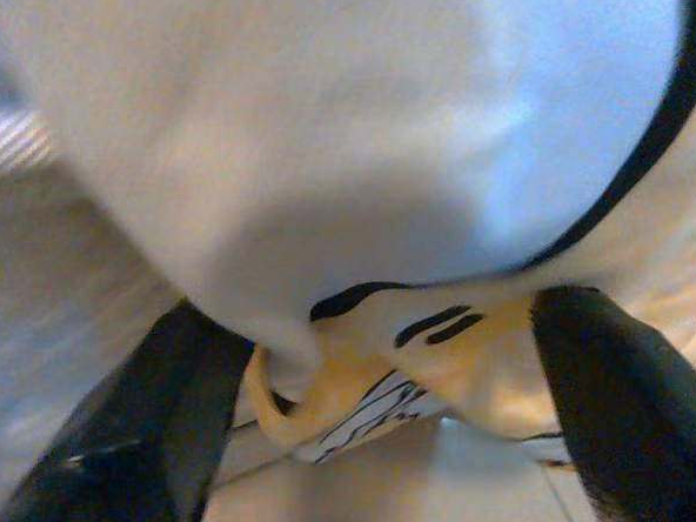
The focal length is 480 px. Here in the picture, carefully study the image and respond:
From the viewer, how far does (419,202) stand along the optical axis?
0.060 m

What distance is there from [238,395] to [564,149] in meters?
0.070

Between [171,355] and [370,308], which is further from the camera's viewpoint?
[370,308]

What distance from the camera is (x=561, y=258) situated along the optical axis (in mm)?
81

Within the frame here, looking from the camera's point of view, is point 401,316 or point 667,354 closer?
point 667,354

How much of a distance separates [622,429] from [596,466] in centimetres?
1.1

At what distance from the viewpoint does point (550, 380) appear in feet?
0.298

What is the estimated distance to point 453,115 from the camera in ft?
0.186

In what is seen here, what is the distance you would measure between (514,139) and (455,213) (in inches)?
0.47

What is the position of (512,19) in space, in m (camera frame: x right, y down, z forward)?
(0.018, -0.027, 0.052)

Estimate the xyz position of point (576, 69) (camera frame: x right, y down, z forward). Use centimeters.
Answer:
(2.8, -2.3, 5.7)

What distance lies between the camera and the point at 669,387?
0.064 meters

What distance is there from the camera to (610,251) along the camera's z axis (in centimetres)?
8.3

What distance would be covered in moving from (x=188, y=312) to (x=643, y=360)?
0.227 ft

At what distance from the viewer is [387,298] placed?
91mm

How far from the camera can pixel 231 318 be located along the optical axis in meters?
0.073

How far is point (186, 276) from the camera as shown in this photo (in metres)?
0.065

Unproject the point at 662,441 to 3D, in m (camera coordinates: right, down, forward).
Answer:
(0.041, 0.023, 0.061)

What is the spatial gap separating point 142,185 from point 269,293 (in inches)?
0.87
